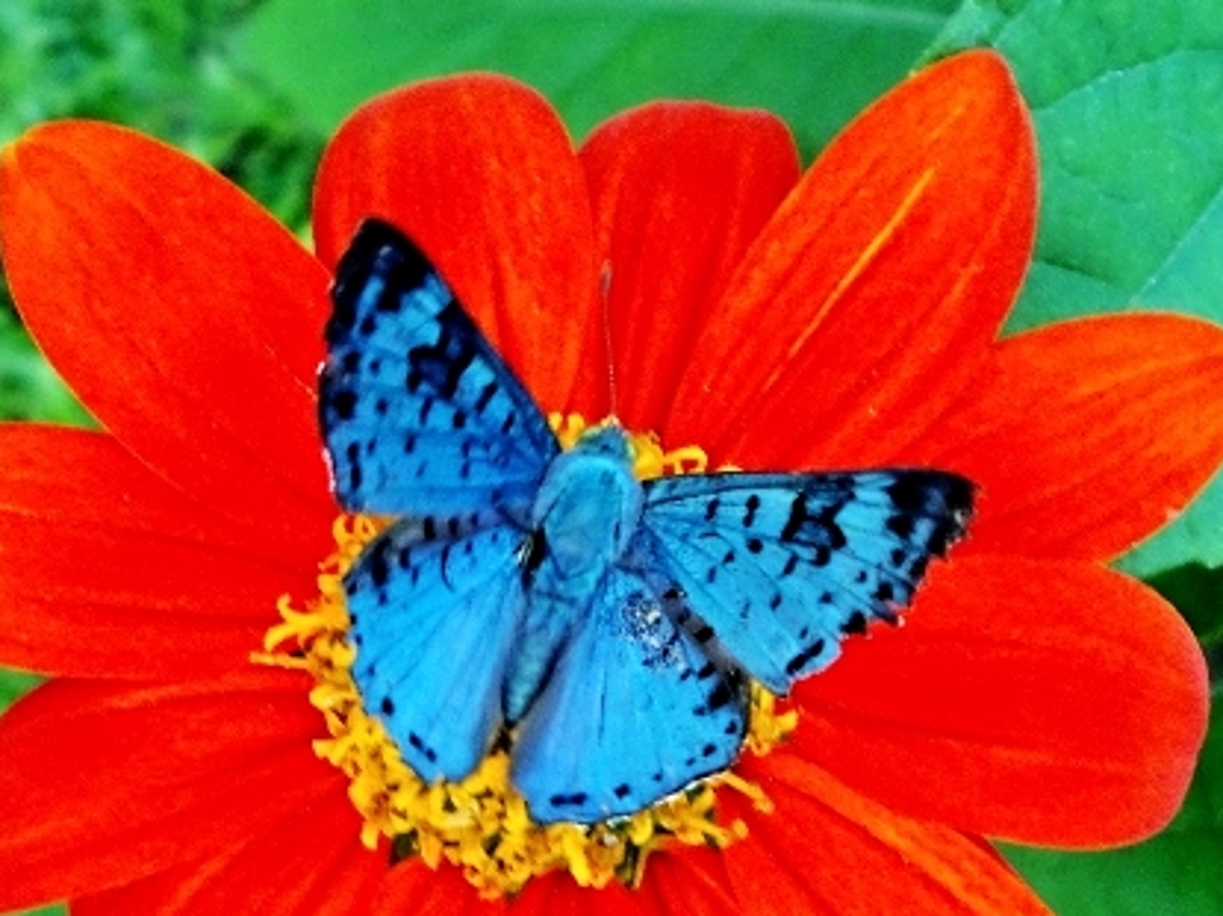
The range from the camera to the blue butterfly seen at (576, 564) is 162 millimetres.
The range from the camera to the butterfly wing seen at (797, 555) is 155 millimetres.
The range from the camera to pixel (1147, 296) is 180 millimetres.
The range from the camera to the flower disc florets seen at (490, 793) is 179 millimetres.
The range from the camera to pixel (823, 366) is 177 millimetres.
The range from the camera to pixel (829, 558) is 154 millimetres.
